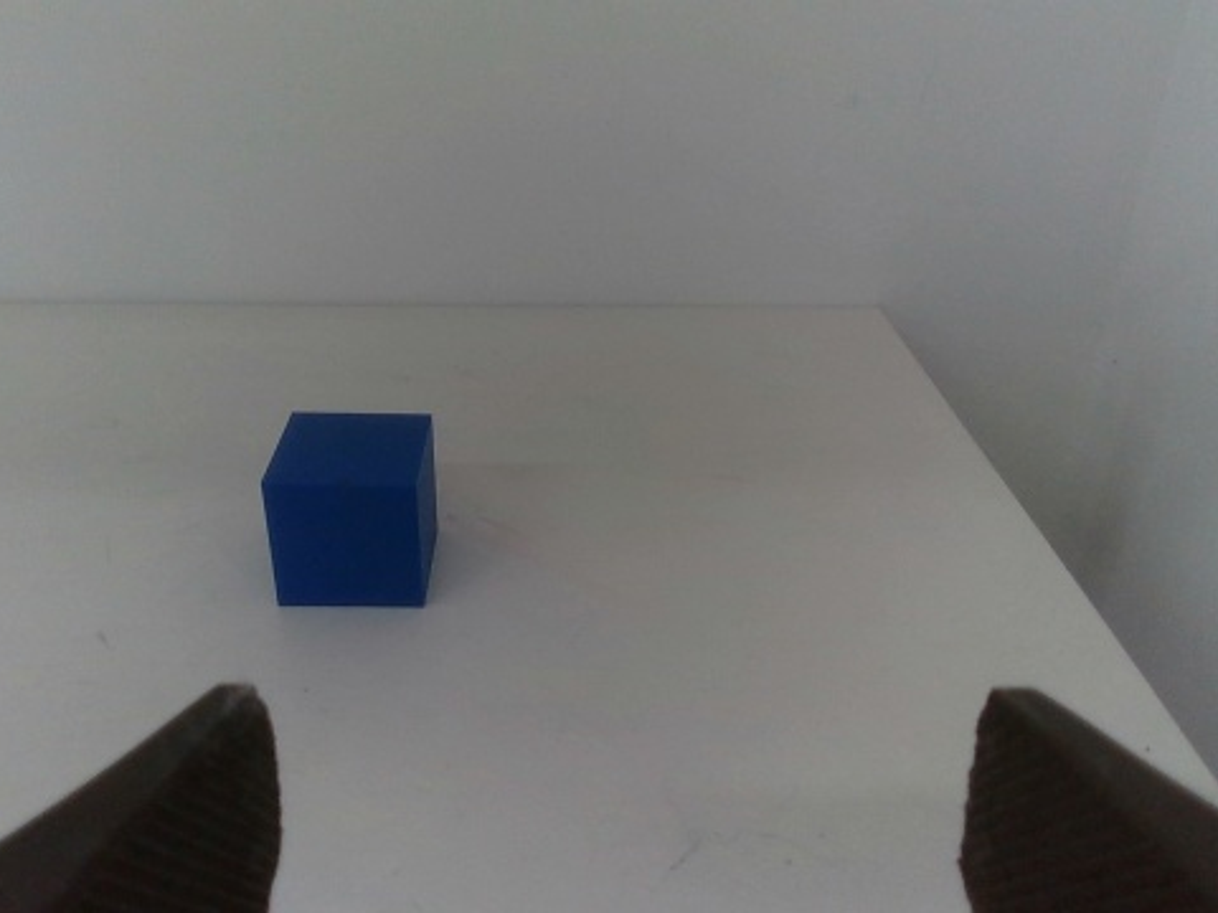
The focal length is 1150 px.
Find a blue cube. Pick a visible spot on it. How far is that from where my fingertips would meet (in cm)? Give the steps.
Where the fingertips would meet: at (633, 759), depth ≈ 11.9 cm
Blue cube: at (351, 505), depth ≈ 38.4 cm
Ahead = object depth − fingertip depth = 38.4 − 11.9 = 26.5 cm
Right of the fingertips ≈ -8.0 cm
Down from the fingertips ≈ -1.4 cm
Distance = √(ahead² + right² + down²) = √(26.5² + (-8.0)² + (-1.4)²) = 27.7 cm
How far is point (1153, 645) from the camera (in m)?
0.639
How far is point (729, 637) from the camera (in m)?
0.398
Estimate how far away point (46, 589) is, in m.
0.410
